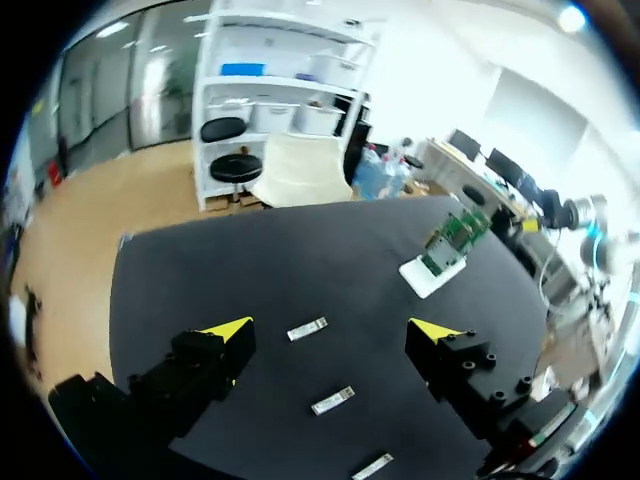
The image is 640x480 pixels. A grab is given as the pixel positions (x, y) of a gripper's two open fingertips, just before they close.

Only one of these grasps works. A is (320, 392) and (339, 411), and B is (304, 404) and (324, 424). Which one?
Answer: A

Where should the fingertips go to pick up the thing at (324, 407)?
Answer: [[325, 389], [340, 411]]

